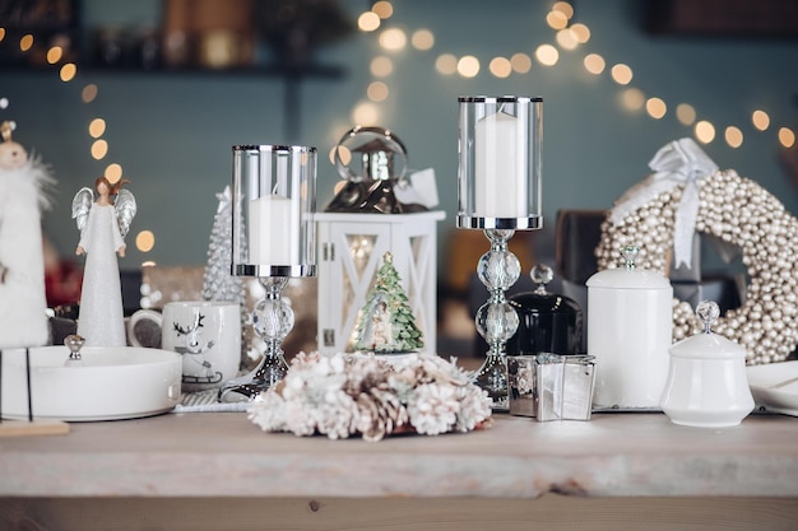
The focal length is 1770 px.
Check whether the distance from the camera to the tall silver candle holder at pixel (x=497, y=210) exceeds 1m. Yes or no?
Yes.

